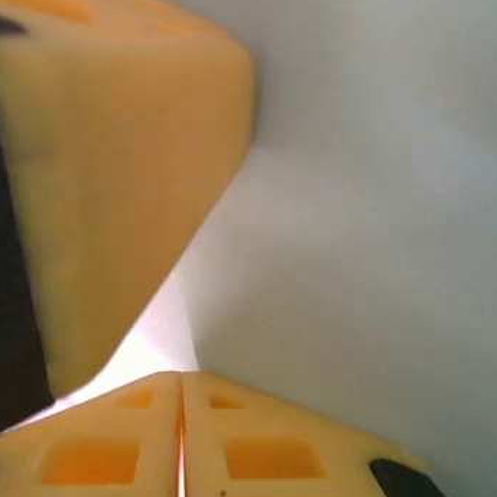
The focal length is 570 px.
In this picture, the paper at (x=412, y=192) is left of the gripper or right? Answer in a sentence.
Measured against the claw, the paper at (x=412, y=192) lies right.
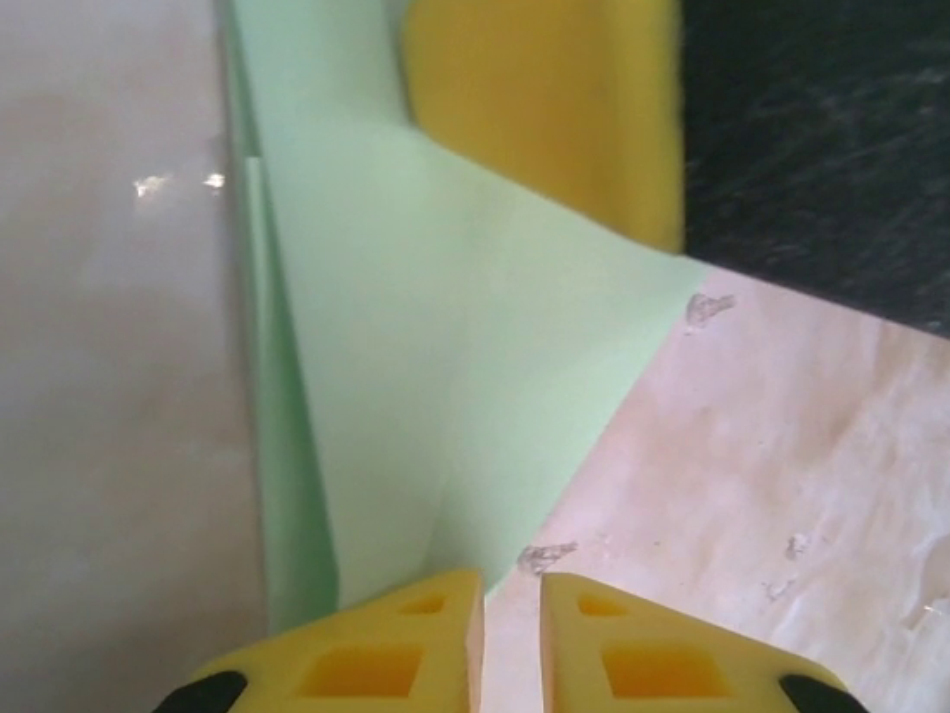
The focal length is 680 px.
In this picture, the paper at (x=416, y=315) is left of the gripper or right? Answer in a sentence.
Measured against the claw, the paper at (x=416, y=315) lies left.
